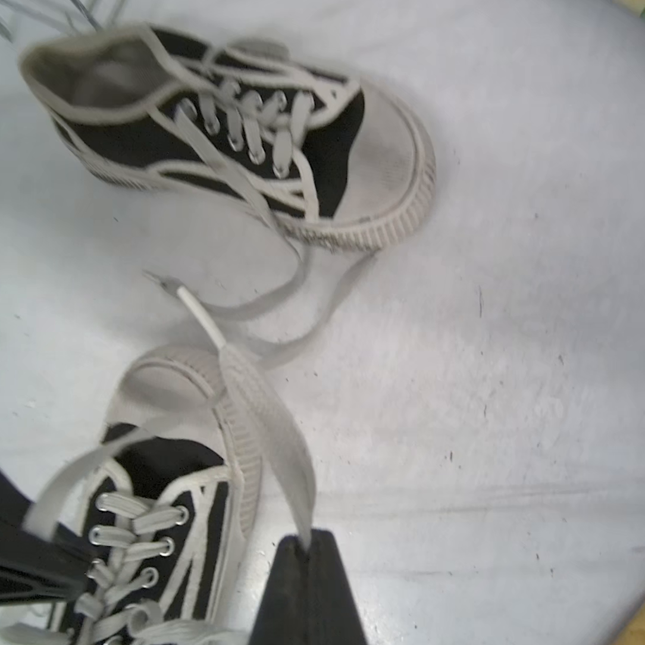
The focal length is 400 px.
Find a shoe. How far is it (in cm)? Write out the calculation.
Pixel: (173, 112)
Edges: (20, 58), (433, 187)
Span in the image = √((433 − 20)² + (187 − 58)²) = 433 px
Real span ≈ 23.0 cm
Distance = focal length × real span ÷ span in the image = 400 × 23.0 ÷ 433 = 21.2 cm
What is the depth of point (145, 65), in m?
0.220
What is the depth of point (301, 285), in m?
0.259
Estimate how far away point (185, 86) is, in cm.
21.3
